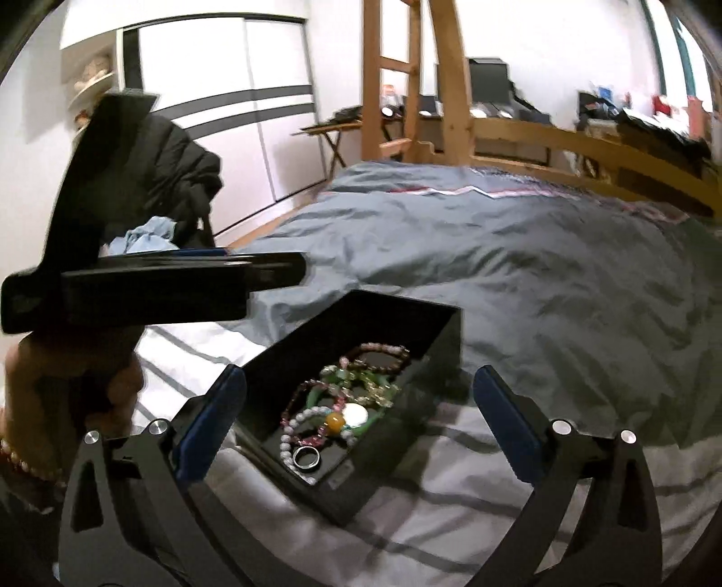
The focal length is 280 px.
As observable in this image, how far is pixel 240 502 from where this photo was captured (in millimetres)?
126

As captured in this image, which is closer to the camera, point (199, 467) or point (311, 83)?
point (199, 467)

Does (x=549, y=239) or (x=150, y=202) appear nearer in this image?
(x=549, y=239)

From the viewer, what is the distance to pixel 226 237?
6.387 feet

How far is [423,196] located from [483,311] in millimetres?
360

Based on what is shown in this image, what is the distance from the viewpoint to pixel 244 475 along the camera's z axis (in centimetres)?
14.6

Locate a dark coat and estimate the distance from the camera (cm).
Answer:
(172, 172), 93.9 cm

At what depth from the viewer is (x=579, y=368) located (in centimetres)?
20.9

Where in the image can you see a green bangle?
[366, 425]

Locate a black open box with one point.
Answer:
(433, 330)

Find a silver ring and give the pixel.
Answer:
(307, 457)

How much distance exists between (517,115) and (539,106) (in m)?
0.27

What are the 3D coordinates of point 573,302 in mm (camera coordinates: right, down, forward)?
(269, 14, 278)

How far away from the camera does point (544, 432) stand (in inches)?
2.48

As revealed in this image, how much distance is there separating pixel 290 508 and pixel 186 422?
0.366ft

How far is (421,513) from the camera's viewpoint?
0.14m

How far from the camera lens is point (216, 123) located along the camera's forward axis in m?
1.55

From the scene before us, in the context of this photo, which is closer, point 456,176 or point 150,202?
point 456,176

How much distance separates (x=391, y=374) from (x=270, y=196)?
2.29 m

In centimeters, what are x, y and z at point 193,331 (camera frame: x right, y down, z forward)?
(-21.4, 5.0, 30.9)

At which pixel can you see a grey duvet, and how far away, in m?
[542, 280], 0.307 m

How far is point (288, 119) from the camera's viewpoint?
2077 mm
